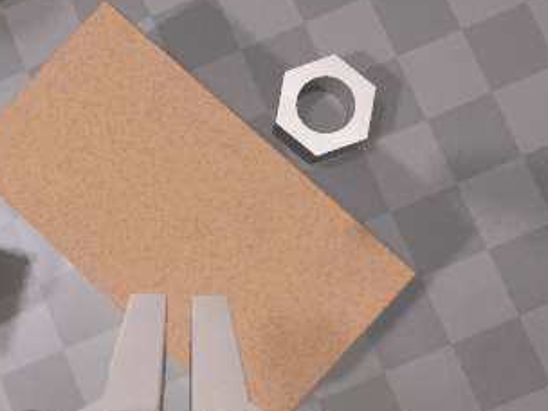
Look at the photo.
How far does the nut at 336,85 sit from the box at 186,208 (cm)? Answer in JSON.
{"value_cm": 9.4}
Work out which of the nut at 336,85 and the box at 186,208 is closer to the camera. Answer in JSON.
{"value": "box"}
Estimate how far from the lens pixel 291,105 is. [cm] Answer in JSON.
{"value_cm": 27.8}
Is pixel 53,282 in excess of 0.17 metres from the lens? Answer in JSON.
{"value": true}
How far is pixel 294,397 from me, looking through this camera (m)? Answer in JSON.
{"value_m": 0.234}
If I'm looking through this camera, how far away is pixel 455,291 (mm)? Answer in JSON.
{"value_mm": 295}
